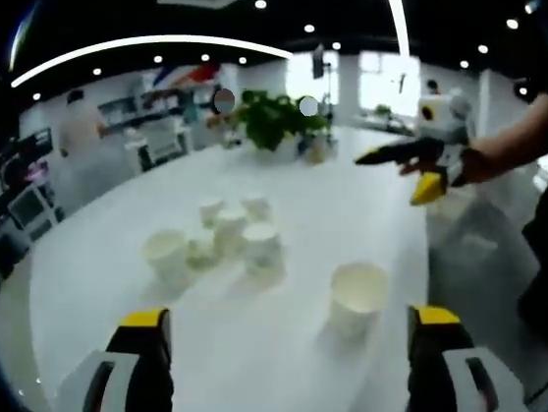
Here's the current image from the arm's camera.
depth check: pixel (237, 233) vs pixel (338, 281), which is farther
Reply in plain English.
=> My answer is pixel (237, 233).
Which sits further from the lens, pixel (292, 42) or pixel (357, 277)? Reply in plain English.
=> Pixel (292, 42) is farther.
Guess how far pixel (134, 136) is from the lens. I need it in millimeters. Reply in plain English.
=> The depth is 3809 mm.
